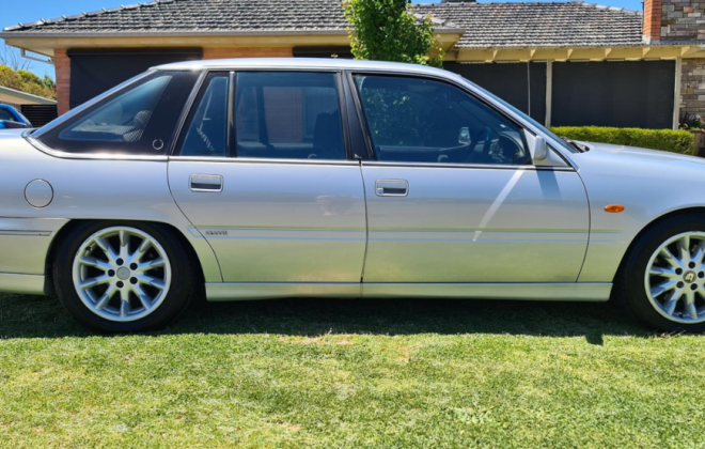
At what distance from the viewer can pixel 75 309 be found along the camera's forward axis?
354 cm

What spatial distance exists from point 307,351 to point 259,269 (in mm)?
604

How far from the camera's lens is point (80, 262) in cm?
351

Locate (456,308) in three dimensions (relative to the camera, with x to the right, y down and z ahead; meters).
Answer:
(0.73, 0.59, 4.12)

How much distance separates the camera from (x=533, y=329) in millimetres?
3715

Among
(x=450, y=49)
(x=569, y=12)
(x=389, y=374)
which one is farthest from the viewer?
(x=569, y=12)

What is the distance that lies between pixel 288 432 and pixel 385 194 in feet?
4.97

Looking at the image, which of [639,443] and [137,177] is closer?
[639,443]

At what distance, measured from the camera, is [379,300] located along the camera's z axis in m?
4.30

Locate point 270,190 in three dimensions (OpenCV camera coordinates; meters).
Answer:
(-0.48, -0.20, 3.46)

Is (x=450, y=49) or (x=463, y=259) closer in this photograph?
(x=463, y=259)

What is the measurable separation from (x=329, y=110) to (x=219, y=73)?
29.0 inches

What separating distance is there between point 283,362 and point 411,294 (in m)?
0.92

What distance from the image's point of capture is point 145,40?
12.5m

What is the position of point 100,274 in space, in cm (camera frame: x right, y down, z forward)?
(-155, 31, 362)

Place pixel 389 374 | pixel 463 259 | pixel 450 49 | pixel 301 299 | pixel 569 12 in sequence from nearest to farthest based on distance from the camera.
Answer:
pixel 389 374, pixel 463 259, pixel 301 299, pixel 450 49, pixel 569 12

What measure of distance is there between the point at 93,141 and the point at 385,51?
239 inches

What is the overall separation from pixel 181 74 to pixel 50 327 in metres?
1.80

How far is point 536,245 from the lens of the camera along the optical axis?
3.53 m

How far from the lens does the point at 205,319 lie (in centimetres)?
388

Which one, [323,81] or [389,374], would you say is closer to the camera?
[389,374]

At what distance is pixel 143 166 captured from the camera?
3504mm

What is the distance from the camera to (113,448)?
7.73ft
